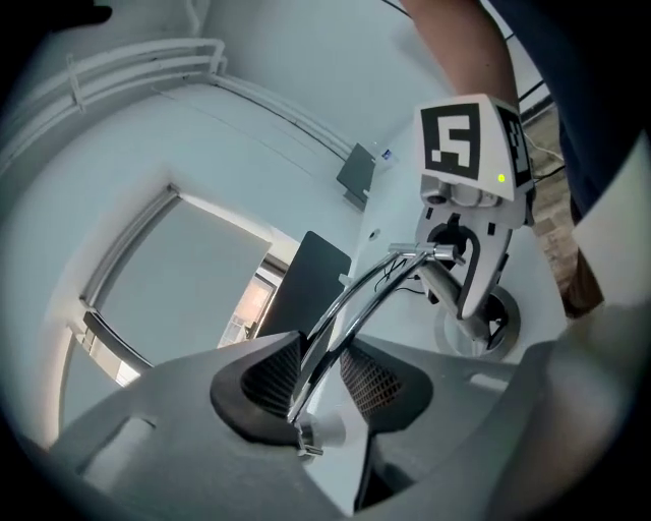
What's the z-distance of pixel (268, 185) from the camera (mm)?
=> 714
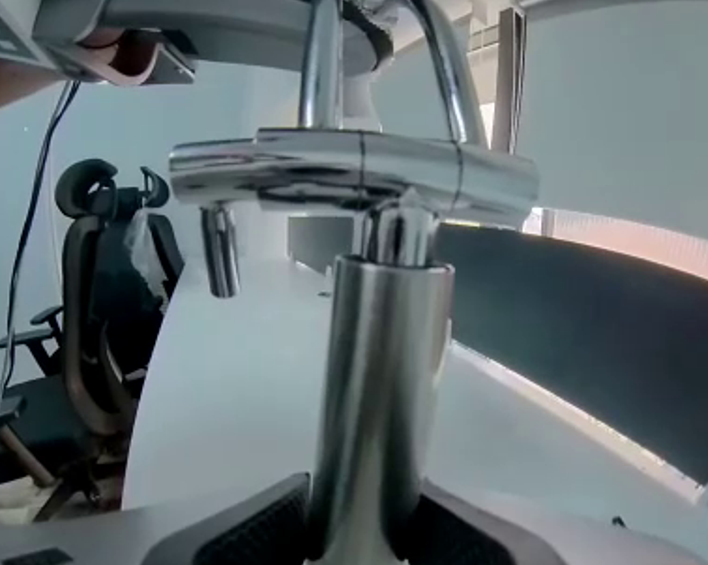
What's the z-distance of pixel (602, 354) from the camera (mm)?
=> 322
